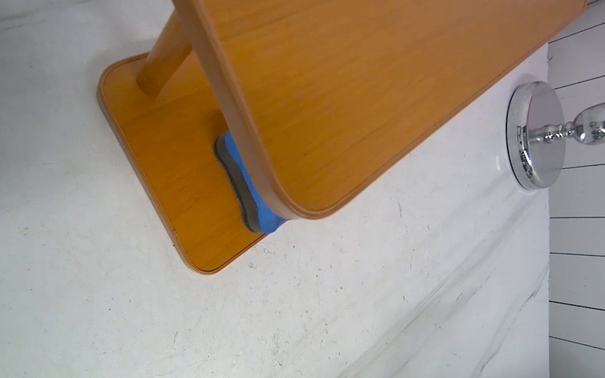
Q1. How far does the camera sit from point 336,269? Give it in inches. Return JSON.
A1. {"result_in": 12}

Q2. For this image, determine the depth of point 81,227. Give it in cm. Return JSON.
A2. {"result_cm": 18}

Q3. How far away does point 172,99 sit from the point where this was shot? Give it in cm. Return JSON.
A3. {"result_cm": 21}

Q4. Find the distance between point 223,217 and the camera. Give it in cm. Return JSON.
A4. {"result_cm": 23}

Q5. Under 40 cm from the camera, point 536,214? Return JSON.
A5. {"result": false}

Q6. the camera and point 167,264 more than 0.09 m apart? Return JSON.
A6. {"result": true}

